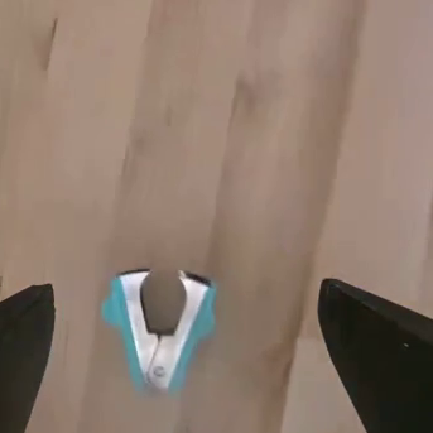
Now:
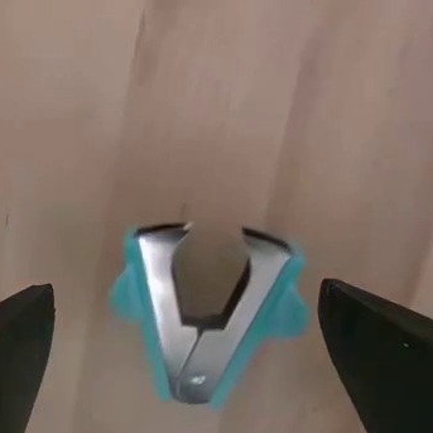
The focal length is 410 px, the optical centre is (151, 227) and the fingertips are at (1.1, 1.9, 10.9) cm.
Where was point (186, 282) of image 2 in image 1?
[151, 309]
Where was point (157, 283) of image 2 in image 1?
[131, 304]
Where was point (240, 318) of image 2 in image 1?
[182, 328]
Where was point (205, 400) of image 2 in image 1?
[165, 387]
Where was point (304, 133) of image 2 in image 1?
[225, 211]
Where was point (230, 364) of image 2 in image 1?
[179, 359]
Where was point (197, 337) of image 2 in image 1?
[157, 341]
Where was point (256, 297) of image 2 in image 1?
[191, 314]
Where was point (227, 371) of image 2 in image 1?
[178, 364]
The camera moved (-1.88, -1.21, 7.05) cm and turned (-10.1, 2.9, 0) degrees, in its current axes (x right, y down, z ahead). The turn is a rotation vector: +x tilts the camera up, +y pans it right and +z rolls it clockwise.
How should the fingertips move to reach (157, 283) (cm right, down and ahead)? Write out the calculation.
Match in image 1: (131, 304)
Lens distortion: small
Without the rotation = (131, 304) rotated by (10.1, -2.9, 0) degrees = (111, 231)
Parallax in y = 231 − 283 = -52 px
Pixels from centre = 231 − 227 = 4 px
Depth = (focal length × move down − pixels from centre × move ahead) ÷ parallax = (410 × (-1.21) − 4 × 7.05) ÷ (-52) = (-496.1 − 28.2) ÷ (-52) = -524.3 ÷ (-52) = 10.1 cm
Right of the camera = (x − centre x) × depth ÷ focal length = (157 − 151) × 10.1 ÷ 410 = 0.1 cm
Down from the camera = (y − centre y) × depth ÷ focal length = (283 − 227) × 10.1 ÷ 410 = 1.4 cm
From the fingertips = (right, down, depth) − fingertips = (0.1, 1.4, 10.1) − (1.1, 1.9, 10.9) = (-1.0, -0.5, -0.8) cm
Between the fingers? yes
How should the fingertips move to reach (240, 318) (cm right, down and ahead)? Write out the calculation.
Match in image 1: (182, 328)
Lens distortion: small
Without the rotation = (182, 328) rotated by (10.1, -2.9, 0) degrees = (161, 254)
Parallax in x = 161 − 240 = -79 px
Pixels from centre = 161 − 151 = 10 px
Depth = (focal length × move right − pixels from centre × move ahead) ÷ parallax = (410 × (-1.88) − 10 × 7.05) ÷ (-79) = (-770.8 − 70.5) ÷ (-79) = -841.3 ÷ (-79) = 10.6 cm
Right of the camera = (x − centre x) × depth ÷ focal length = (240 − 151) × 10.6 ÷ 410 = 2.3 cm
Down from the camera = (y − centre y) × depth ÷ focal length = (318 − 227) × 10.6 ÷ 410 = 2.4 cm
From the fingertips = (right, down, depth) − fingertips = (2.3, 2.4, 10.6) − (1.1, 1.9, 10.9) = (1.2, 0.5, -0.3) cm
Between the fingers? yes
